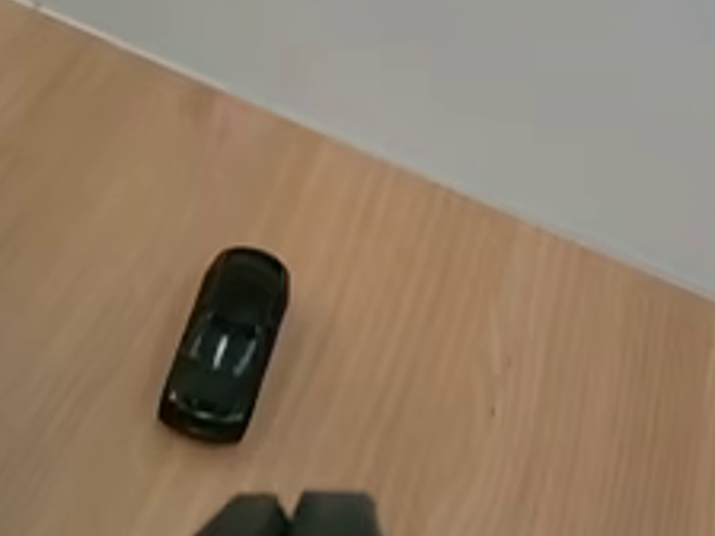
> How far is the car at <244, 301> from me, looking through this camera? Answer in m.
0.385 m
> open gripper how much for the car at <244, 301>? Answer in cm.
2.7 cm
